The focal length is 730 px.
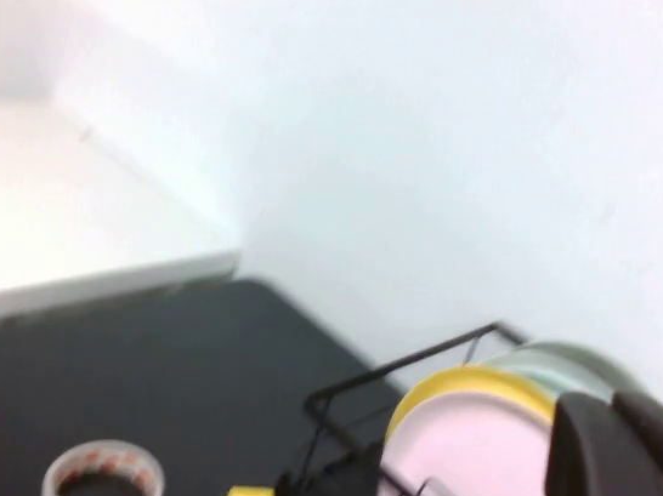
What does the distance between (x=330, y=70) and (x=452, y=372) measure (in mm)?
440

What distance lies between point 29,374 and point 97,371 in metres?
0.062

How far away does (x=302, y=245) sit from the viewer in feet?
3.152

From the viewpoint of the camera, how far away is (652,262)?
670mm

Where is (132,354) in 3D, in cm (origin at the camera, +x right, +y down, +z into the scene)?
(-20.5, 11.0, 75.7)

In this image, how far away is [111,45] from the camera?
1.153 meters

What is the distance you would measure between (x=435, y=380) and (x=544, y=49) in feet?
1.106

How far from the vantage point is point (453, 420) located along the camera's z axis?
1.939 ft

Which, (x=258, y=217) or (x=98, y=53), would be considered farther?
(x=98, y=53)

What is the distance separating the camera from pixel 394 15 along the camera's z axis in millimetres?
810

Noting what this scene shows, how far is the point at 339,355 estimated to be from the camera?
2.773 feet

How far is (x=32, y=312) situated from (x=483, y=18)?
56.8 centimetres

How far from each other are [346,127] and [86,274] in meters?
0.352

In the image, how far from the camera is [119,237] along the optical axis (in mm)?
950

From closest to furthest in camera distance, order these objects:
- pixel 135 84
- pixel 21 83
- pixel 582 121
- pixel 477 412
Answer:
pixel 477 412
pixel 582 121
pixel 135 84
pixel 21 83

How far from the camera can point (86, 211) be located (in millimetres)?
985

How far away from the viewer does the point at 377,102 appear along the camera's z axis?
846 millimetres

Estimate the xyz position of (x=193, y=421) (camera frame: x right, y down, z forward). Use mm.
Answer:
(-130, 164, 696)

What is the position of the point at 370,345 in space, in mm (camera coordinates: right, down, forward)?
(49, 121, 913)

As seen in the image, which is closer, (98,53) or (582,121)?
(582,121)

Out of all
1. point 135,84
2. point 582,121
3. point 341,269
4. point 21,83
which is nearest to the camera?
point 582,121

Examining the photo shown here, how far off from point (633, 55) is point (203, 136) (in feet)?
1.959

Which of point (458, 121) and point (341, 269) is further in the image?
point (341, 269)
